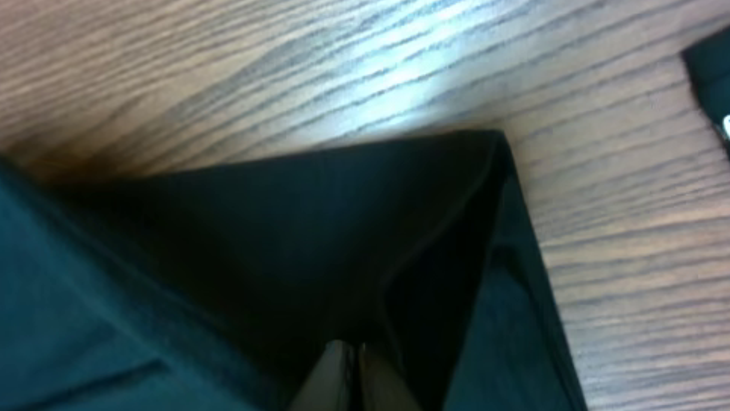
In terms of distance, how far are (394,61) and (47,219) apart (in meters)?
0.165

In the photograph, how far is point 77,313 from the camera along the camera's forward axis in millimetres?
274

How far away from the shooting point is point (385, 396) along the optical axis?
0.070m

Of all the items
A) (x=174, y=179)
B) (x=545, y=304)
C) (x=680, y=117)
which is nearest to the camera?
(x=680, y=117)

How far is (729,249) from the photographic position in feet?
0.683

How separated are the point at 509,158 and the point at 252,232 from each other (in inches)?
4.95

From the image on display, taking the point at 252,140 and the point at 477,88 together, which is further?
the point at 252,140

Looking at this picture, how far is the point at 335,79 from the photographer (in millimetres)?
220

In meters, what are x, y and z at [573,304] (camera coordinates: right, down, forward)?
(0.094, 0.045, 0.226)

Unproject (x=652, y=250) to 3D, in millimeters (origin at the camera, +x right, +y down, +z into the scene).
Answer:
(124, 19, 214)

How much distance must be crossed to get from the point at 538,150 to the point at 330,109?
0.306 feet

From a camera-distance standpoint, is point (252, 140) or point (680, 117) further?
point (252, 140)

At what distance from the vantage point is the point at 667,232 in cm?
21.1

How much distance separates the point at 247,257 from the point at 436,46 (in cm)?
13.3

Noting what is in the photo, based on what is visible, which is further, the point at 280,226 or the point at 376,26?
the point at 280,226

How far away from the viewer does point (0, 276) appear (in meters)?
0.279

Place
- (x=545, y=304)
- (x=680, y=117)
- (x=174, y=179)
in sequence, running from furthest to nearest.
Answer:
1. (x=174, y=179)
2. (x=545, y=304)
3. (x=680, y=117)

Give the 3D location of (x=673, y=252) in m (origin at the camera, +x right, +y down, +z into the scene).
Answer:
(0.132, 0.020, 0.213)

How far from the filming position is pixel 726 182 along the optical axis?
0.202m

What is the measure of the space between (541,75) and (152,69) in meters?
0.180

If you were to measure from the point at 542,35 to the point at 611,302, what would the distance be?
12.1 cm

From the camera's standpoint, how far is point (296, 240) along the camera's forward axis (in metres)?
0.237

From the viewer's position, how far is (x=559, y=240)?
22.0cm
